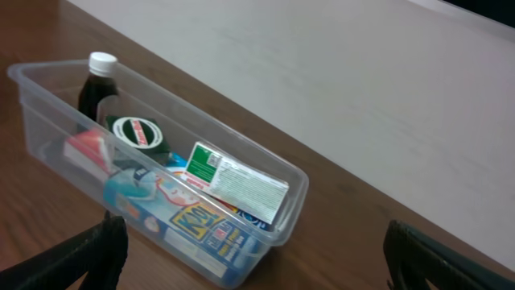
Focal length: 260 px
How far laterally do the gripper fingers have to travel to be aligned with the white round cap? Round it.
Roughly 7 inches to the left.
The container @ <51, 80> — left of the gripper or not? (Y/N)
Y.
Should the hand be moved left or right to match up with the bottle @ <99, 89>?
Left, no doubt.
